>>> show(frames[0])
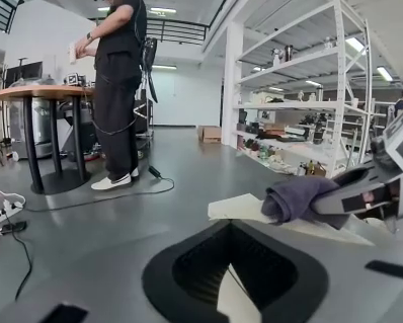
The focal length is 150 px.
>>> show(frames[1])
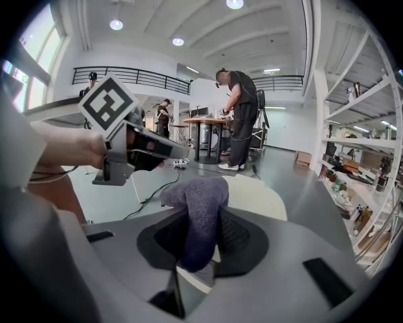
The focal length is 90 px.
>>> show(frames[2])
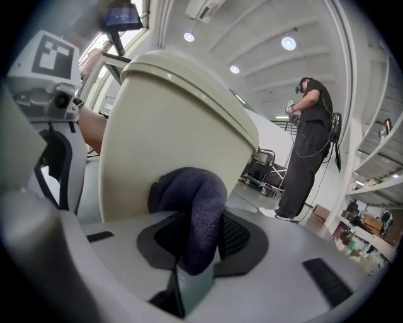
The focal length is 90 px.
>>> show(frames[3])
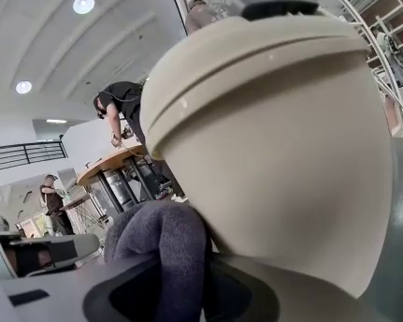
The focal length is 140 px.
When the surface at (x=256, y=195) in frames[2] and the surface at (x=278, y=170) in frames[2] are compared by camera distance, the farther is the surface at (x=278, y=170) in frames[2].
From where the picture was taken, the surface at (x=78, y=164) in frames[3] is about 400 cm away.
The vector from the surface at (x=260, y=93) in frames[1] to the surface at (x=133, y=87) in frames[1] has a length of 535 cm.
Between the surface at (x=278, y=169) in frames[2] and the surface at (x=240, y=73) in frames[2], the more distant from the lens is the surface at (x=240, y=73) in frames[2].
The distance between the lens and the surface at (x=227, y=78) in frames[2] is 508 cm.
